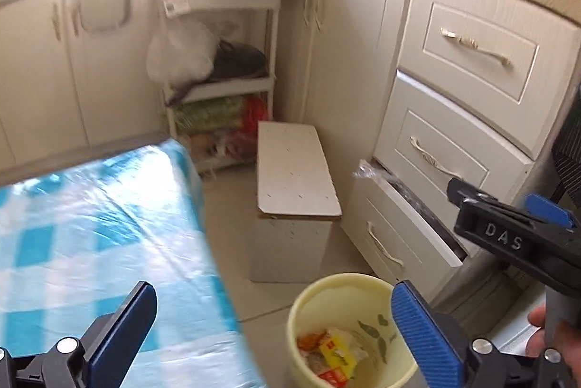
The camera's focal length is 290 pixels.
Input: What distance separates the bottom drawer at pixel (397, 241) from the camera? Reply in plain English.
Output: Roughly 59 centimetres.
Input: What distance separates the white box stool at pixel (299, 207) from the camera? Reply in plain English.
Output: Roughly 58 centimetres.
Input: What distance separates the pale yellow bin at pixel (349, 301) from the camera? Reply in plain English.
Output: Roughly 51 centimetres.
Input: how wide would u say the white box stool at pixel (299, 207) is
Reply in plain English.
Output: roughly 17 centimetres
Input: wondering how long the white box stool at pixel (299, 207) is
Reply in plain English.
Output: Looks like 44 centimetres.
